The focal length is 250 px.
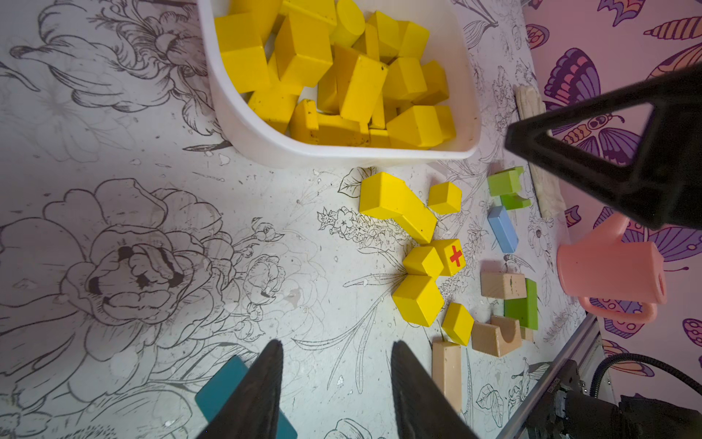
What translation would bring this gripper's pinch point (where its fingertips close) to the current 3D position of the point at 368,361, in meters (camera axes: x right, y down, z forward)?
(0.026, 0.068, 0.118)

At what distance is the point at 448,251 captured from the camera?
0.249 meters

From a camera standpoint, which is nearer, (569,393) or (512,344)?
(512,344)

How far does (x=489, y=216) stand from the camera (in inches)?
14.20

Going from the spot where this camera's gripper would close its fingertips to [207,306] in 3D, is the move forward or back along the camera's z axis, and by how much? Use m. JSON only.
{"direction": "forward", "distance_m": 0.058}

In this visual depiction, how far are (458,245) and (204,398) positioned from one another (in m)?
0.244

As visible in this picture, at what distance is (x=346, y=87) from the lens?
0.591ft

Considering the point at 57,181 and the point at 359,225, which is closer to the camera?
the point at 57,181

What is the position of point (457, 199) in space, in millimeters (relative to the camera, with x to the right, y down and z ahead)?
(133, -17, 277)

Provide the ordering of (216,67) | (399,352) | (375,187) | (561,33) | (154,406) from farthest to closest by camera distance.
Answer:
(561,33)
(375,187)
(154,406)
(216,67)
(399,352)

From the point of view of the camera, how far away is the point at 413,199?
251 mm

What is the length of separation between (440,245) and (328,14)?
0.725 ft

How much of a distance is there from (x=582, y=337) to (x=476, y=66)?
21.67 inches

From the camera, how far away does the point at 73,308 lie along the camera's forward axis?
12.2 centimetres

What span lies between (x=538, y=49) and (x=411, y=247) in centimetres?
67.5

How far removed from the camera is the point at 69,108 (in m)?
0.131

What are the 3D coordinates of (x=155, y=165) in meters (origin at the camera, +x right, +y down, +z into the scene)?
(-0.111, -0.028, 0.148)

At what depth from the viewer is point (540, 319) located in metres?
0.414

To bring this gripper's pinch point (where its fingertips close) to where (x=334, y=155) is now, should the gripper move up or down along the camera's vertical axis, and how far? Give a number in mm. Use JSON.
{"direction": "up", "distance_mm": 82}

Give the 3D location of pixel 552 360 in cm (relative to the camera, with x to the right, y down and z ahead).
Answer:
(36.3, 23.1, 41.7)

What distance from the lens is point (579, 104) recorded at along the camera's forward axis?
0.129 metres

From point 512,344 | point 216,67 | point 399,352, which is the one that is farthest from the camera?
point 512,344

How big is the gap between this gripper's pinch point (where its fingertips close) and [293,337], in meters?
0.097

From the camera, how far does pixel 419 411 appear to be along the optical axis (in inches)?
2.52

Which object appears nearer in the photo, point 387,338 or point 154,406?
point 154,406

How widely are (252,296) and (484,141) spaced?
0.395 meters
